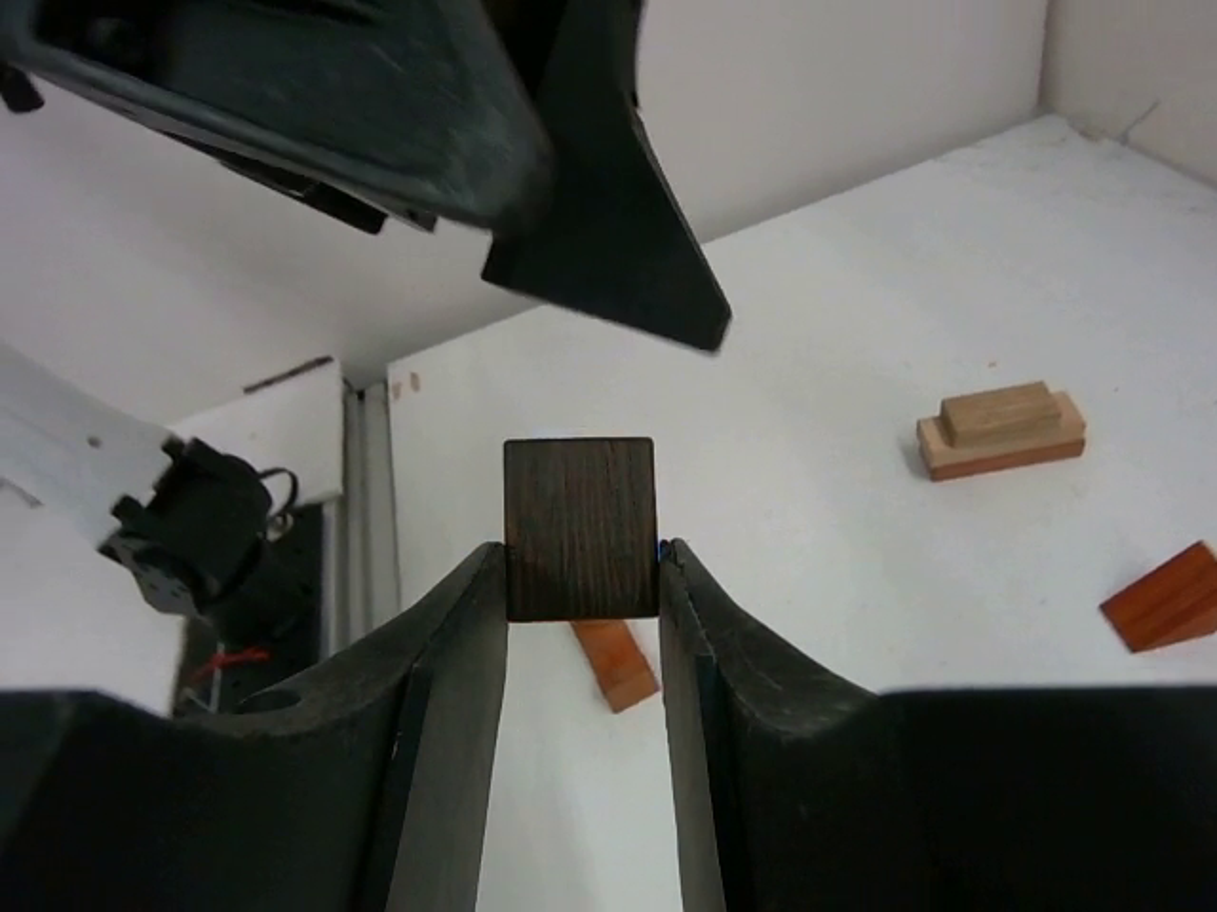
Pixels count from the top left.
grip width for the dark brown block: 30mm
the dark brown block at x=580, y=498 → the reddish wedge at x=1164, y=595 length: 358mm
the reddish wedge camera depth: 365mm
